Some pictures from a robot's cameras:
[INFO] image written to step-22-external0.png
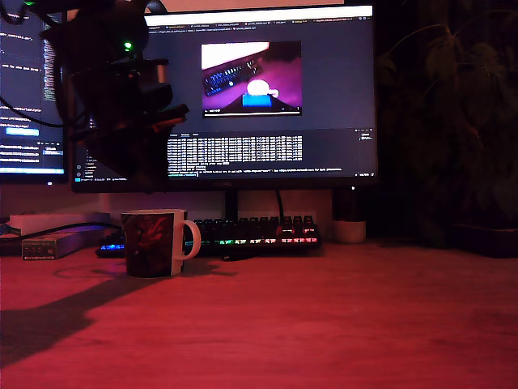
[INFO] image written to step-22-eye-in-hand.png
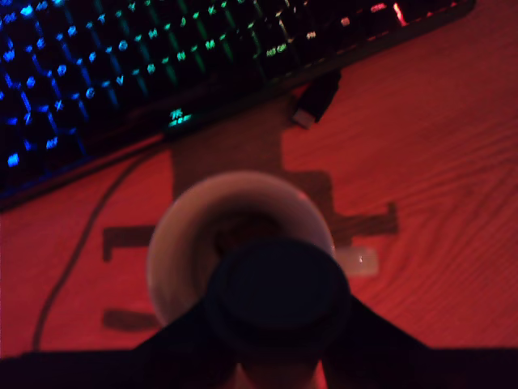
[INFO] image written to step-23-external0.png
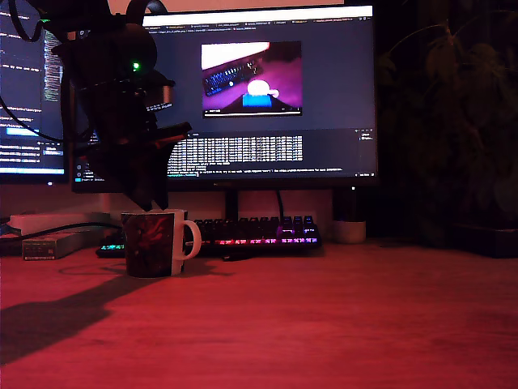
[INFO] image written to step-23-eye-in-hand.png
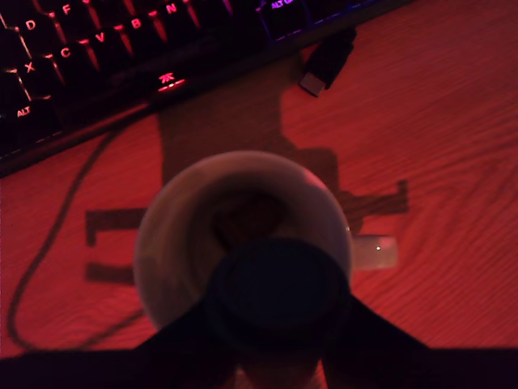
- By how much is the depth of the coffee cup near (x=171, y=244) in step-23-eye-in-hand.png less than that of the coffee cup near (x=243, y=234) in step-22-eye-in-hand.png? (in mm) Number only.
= 51
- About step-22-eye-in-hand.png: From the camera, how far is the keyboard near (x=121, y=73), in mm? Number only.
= 217
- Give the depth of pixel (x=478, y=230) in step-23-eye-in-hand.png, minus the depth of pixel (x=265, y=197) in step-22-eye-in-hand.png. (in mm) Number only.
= 34
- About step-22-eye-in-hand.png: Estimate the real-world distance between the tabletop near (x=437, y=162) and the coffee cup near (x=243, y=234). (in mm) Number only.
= 141
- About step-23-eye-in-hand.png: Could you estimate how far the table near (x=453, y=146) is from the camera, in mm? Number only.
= 222
